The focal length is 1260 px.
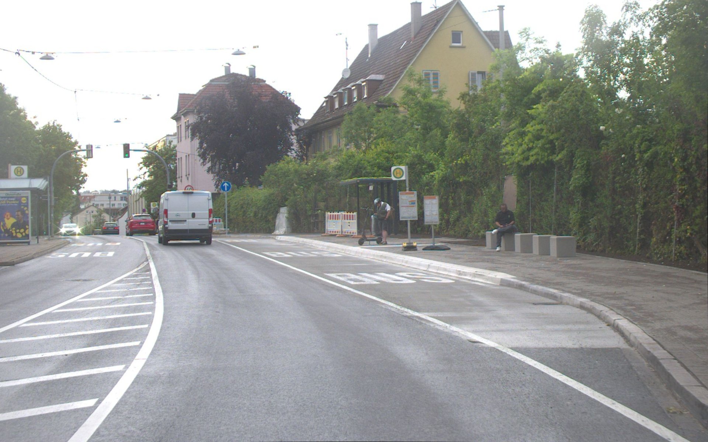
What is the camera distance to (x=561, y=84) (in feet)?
112

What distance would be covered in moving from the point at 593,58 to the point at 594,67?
8.4 inches

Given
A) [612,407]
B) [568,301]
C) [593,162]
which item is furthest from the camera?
[593,162]

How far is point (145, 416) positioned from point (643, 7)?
2326cm

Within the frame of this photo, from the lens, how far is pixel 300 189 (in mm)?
69191

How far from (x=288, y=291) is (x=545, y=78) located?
1952 cm

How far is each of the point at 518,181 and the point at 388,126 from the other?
2619 centimetres

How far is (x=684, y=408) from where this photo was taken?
30.8ft

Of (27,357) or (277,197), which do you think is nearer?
(27,357)

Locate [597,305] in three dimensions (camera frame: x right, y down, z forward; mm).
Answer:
(3497, 1260, 17988)

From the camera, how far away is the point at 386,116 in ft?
233

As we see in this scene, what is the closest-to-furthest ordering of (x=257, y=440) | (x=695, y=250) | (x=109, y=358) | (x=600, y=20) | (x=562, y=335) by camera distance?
(x=257, y=440) < (x=109, y=358) < (x=562, y=335) < (x=695, y=250) < (x=600, y=20)

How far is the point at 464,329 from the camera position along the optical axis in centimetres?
1540

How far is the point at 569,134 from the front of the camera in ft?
113

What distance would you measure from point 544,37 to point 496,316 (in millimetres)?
23372

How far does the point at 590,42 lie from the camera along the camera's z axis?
31539mm

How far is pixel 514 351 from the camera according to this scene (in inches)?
510

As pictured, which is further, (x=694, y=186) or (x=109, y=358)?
(x=694, y=186)

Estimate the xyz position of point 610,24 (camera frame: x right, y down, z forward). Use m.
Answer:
(6.06, -4.48, 29.67)

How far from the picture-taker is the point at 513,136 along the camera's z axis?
42.7 metres

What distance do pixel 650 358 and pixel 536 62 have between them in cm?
2801

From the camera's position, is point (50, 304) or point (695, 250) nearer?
point (50, 304)

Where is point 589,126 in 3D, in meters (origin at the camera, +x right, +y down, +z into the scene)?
(6.28, -2.37, 33.32)
